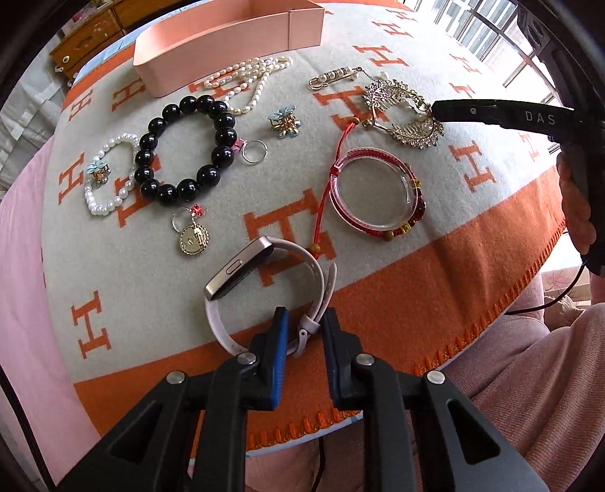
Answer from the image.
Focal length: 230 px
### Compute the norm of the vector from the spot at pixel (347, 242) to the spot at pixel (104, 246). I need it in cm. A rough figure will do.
Just about 18 centimetres.

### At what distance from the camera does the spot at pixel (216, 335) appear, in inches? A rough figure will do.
Depth: 5 inches.

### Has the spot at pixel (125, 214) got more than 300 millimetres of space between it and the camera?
no

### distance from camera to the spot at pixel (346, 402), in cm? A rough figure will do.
That's 6 centimetres.

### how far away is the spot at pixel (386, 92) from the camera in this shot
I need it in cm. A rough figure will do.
Roughly 16 centimetres.

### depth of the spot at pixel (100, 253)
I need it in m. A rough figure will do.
The depth is 0.13 metres.

